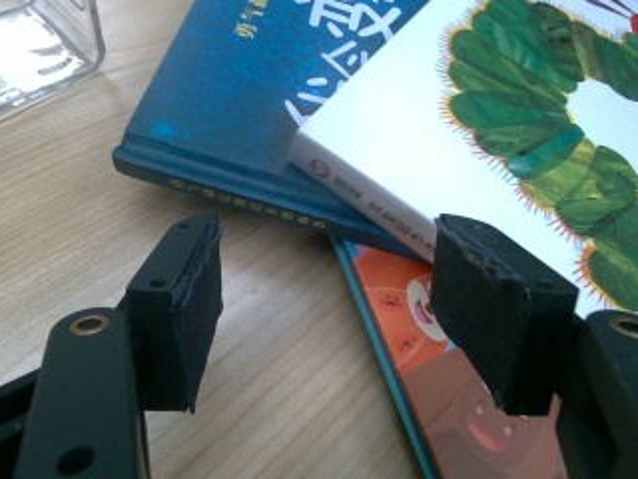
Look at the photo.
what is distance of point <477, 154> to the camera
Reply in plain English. I'd estimate 13.2 centimetres.
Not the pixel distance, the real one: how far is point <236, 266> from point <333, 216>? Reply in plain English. approx 3.9 centimetres
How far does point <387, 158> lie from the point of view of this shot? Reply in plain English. I'd say 12.4 centimetres.
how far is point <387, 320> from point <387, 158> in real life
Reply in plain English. Looks like 4.6 centimetres.
